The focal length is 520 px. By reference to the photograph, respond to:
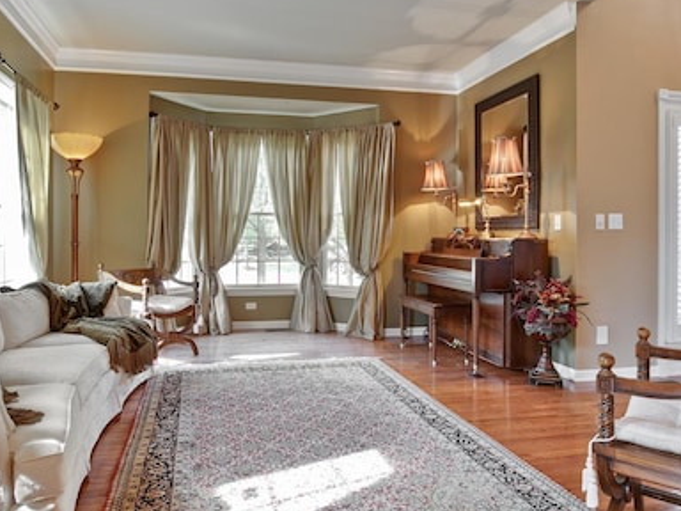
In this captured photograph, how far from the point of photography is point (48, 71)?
4.42m

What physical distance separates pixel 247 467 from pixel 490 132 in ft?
12.6

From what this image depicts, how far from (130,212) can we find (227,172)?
3.97 feet

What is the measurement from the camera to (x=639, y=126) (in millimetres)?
4070

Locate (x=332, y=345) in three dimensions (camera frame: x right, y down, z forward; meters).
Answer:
(-0.09, 0.87, 5.12)

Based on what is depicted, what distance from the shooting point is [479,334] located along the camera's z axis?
455 centimetres

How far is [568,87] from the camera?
3970mm

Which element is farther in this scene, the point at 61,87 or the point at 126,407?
the point at 61,87

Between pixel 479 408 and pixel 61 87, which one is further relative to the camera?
pixel 61 87

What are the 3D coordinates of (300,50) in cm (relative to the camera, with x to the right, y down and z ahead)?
(-38, -191, 473)

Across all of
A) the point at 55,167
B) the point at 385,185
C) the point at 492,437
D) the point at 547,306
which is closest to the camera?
the point at 492,437

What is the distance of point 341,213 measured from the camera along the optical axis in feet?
19.3

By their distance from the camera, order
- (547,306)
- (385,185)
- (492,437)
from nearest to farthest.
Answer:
(492,437)
(547,306)
(385,185)

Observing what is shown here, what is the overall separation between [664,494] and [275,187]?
4692mm

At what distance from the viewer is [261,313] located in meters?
5.92

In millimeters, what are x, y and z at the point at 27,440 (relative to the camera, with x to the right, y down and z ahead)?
(-1011, 596, 1620)

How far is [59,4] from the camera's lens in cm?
365

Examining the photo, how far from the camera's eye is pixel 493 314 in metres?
4.36

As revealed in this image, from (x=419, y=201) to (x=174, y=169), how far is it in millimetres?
2601

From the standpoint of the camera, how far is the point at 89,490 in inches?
86.8

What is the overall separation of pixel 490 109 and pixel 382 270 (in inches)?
75.6

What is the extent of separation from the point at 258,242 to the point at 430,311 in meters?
2.35

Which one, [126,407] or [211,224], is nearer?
[126,407]
